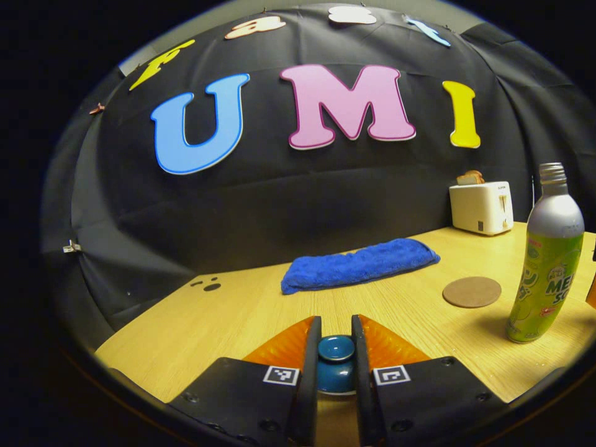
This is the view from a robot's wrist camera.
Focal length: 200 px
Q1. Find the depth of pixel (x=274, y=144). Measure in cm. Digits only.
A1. 48.6

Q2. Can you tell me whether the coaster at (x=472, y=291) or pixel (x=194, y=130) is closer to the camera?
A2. coaster at (x=472, y=291)

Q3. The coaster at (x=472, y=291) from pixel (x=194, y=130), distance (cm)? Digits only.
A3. 74.6

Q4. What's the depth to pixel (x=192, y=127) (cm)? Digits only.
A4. 45.6

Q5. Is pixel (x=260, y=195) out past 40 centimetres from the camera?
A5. yes

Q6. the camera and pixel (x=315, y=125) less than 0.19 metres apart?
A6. no

